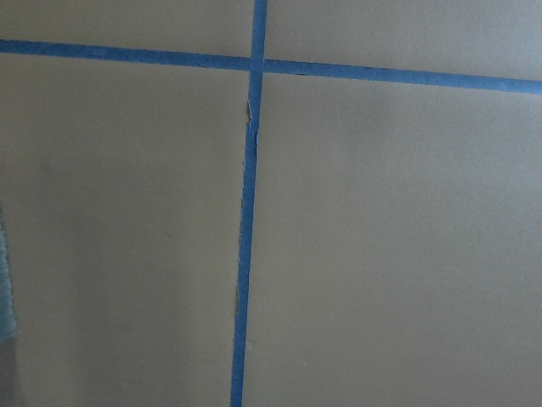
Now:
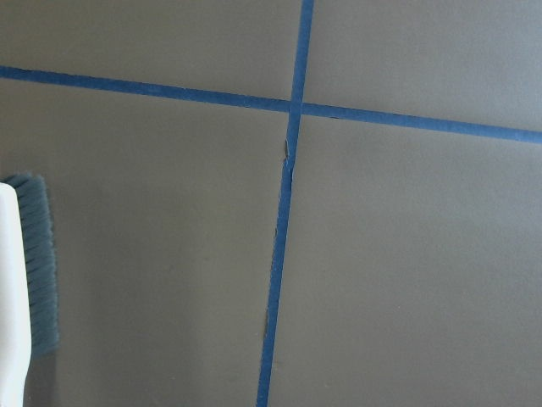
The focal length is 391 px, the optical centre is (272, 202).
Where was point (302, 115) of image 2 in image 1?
[264, 73]
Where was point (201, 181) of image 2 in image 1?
[158, 151]
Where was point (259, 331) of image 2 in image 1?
[230, 310]
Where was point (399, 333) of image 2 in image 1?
[380, 305]
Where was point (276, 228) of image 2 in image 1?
[242, 198]
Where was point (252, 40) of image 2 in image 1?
out of view
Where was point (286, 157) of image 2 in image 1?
[249, 120]
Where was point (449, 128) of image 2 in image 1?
[427, 80]
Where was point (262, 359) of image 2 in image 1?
[235, 339]
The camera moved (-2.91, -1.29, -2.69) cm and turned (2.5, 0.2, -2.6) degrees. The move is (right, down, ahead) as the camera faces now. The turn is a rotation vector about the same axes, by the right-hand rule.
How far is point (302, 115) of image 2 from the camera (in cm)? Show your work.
Same point in image 1: (264, 73)
Lens distortion: small
Corrected for the turn = (264, 73) rotated by (-2.5, -0.2, 2.6) degrees = (268, 91)
Disparity in x = 268 - 302 = -34 px
Pixels from centre = 268 - 272 = -4 px
Depth = (focal length · move right - pixels from centre · move ahead) / disparity = (391 · (-2.91) - (-4) · (-2.69)) / (-34) = (-1137.81 - 10.76) / (-34) = -1148.57 / (-34) = 33.8 cm
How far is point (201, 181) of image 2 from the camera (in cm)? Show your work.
Same point in image 1: (158, 151)
Lens distortion: small
Corrected for the turn = (158, 151) rotated by (-2.5, -0.2, 2.6) degrees = (159, 163)
Disparity in x = 159 - 201 = -42 px
Pixels from centre = 159 - 272 = -113 px
Depth = (focal length · move right - pixels from centre · move ahead) / disparity = (391 · (-2.91) - (-113) · (-2.69)) / (-42) = (-1137.81 - 303.97) / (-42) = -1441.78 / (-42) = 34.3 cm
